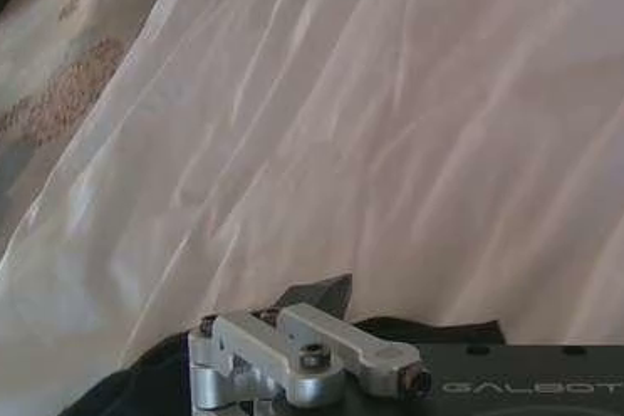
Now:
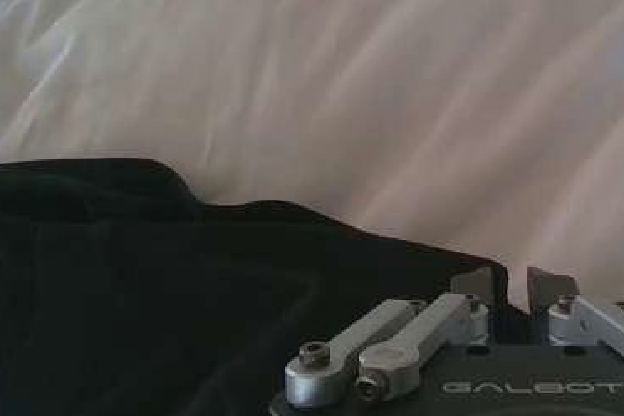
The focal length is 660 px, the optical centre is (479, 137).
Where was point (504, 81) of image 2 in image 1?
[536, 192]
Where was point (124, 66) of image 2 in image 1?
[274, 239]
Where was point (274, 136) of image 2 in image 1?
[377, 270]
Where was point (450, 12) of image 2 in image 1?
[491, 148]
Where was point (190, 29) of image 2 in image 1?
[314, 202]
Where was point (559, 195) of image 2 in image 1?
[588, 273]
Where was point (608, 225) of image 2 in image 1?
out of view
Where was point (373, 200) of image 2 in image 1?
[451, 305]
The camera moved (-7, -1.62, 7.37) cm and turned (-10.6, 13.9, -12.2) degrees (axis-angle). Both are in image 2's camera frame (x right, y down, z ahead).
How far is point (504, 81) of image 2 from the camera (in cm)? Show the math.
Match in image 1: (536, 192)
Lens distortion: small
Without the rotation = (536, 192) rotated by (10.6, -13.9, 12.2) degrees = (376, 63)
Parallax in x = 376 - 504 = -128 px
Pixels from centre = 376 - 479 = -103 px
Depth = (focal length · move right - pixels from centre · move ahead) / parallax = (660 · (-7) - (-103) · 7.37) / (-128) = (-4620 - (-759.11)) / (-128) = -3860.89 / (-128) = 30.2 cm
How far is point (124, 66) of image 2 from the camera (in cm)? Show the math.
Match in image 1: (274, 239)
Lens distortion: small
Without the rotation = (274, 239) rotated by (10.6, -13.9, 12.2) degrees = (77, 52)
Parallax in x = 77 - 124 = -47 px
Pixels from centre = 77 - 479 = -402 px
Depth = (focal length · move right - pixels from centre · move ahead) / parallax = (660 · (-7) - (-402) · 7.37) / (-47) = (-4620 - (-2962.74)) / (-47) = -1657.26 / (-47) = 35.3 cm
